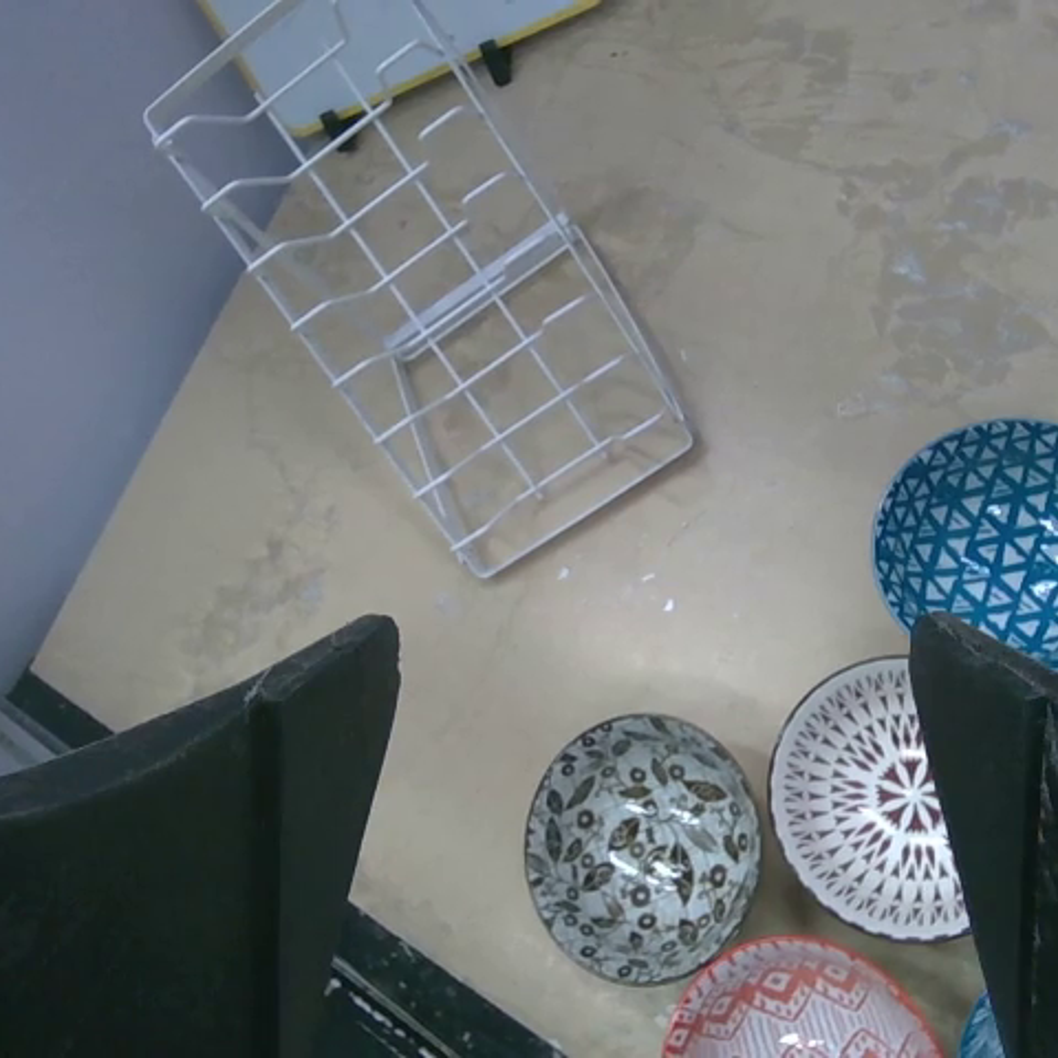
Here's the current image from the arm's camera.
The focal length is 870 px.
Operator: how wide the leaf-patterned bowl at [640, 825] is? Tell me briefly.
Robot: 111 mm, roughly.
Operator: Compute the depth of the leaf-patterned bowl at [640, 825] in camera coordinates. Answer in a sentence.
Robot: The camera is 444 mm from the leaf-patterned bowl at [640, 825].
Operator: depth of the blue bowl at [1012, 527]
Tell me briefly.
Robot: Estimated at 419 mm.
